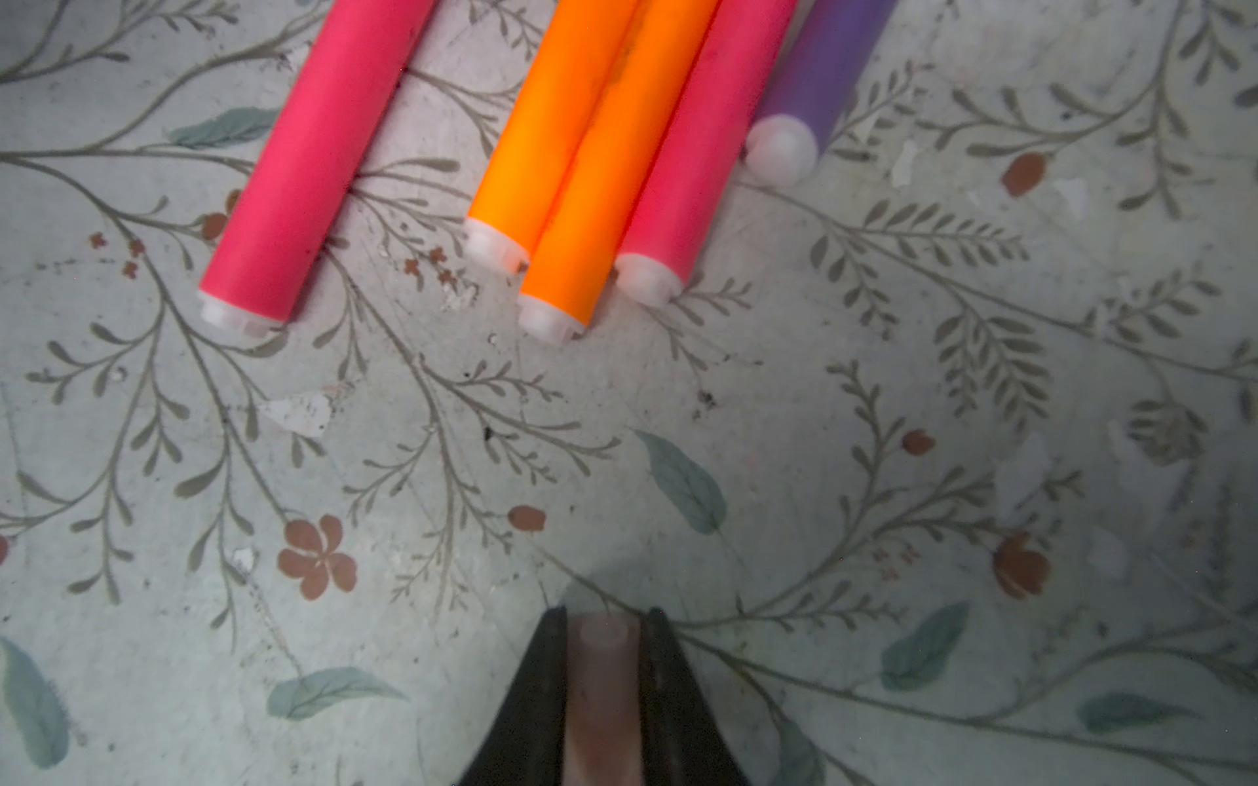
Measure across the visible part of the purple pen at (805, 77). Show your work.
Real size ≈ 1.5 cm
Edge pixels: (781, 65), (848, 100)
Apparent size = √((848 − 781)² + (100 − 65)²) = 76 px
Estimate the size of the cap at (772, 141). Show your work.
Real size ≈ 1.4 cm
Edge pixels: (754, 123), (806, 175)
Apparent size = √((806 − 754)² + (175 − 123)²) = 74 px
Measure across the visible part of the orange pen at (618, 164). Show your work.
Real size ≈ 1.4 cm
Edge pixels: (578, 149), (646, 176)
Apparent size = √((646 − 578)² + (176 − 149)²) = 73 px
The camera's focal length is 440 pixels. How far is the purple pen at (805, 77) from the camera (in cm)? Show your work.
Depth = focal length × real size / apparent size = 440 × 1.5 / 76 = 8.7 cm
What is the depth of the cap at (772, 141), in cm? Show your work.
Depth = focal length × real size / apparent size = 440 × 1.4 / 74 = 8.3 cm
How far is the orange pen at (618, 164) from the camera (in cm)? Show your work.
Depth = focal length × real size / apparent size = 440 × 1.4 / 73 = 8.4 cm
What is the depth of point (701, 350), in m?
0.097
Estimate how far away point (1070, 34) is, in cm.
9.7
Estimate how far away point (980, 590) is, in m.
0.094
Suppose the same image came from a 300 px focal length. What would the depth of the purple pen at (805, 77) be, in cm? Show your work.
Depth = focal length × real size / apparent size = 300 × 1.5 / 76 = 5.9 cm
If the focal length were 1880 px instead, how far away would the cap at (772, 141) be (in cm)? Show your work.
Depth = focal length × real size / apparent size = 1880 × 1.4 / 74 = 35.6 cm
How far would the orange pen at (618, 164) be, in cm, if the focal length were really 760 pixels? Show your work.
Depth = focal length × real size / apparent size = 760 × 1.4 / 73 = 14.6 cm
